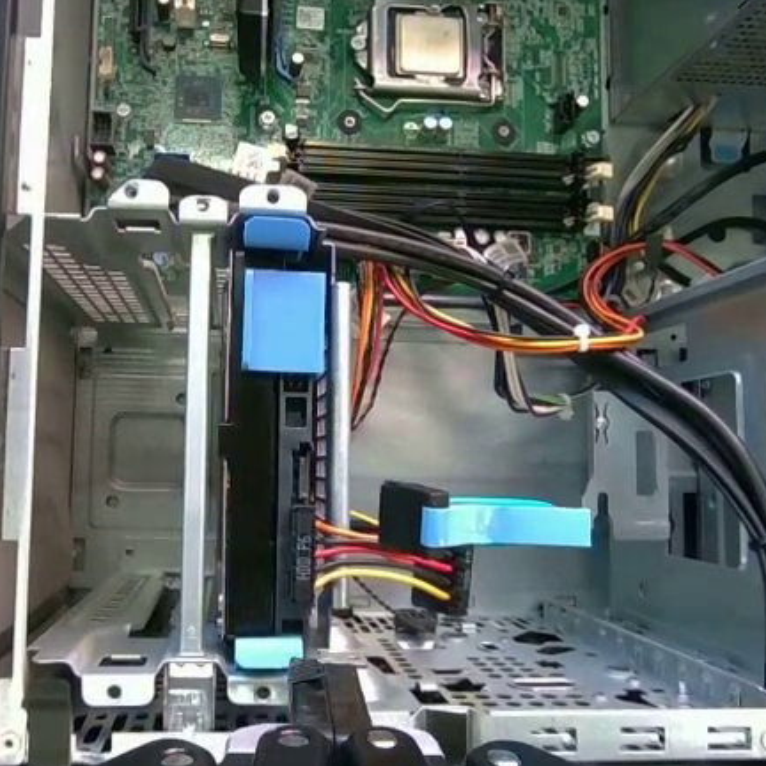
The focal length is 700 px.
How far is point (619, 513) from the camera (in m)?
0.284
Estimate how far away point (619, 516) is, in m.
0.284
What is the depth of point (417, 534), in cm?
14.0
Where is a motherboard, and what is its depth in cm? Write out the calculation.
Position in the image: (433, 105)
Endpoints: (89, 134), (601, 134)
Apparent size = 601 - 89 = 512 px
True size: about 24.4 cm
Distance from the camera = focal length * true size / apparent size = 700 * 24.4 / 512 = 33.4 cm
